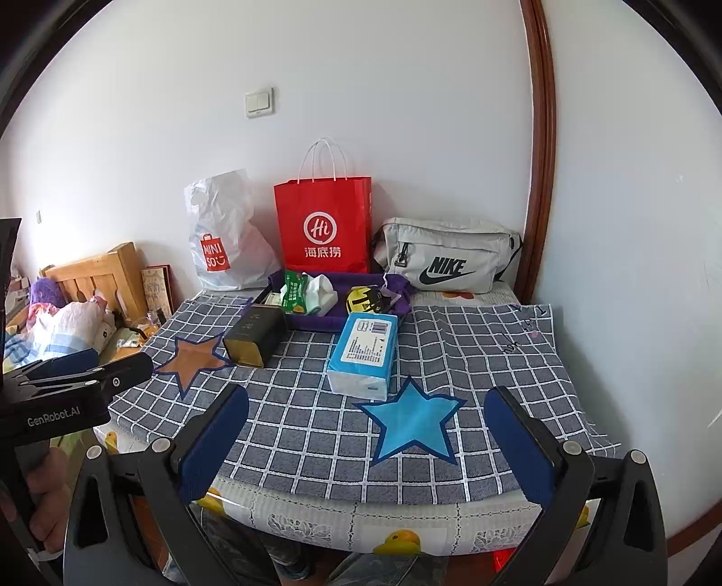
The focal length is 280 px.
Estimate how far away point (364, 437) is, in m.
0.354
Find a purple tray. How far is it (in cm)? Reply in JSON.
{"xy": [332, 322], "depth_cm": 54.5}
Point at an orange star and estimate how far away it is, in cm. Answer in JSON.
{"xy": [194, 357], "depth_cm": 48.1}
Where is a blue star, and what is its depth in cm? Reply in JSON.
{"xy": [414, 418], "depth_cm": 37.6}
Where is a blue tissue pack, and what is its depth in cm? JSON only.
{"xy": [362, 359], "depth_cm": 41.3}
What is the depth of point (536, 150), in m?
0.597
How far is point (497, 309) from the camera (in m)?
0.625
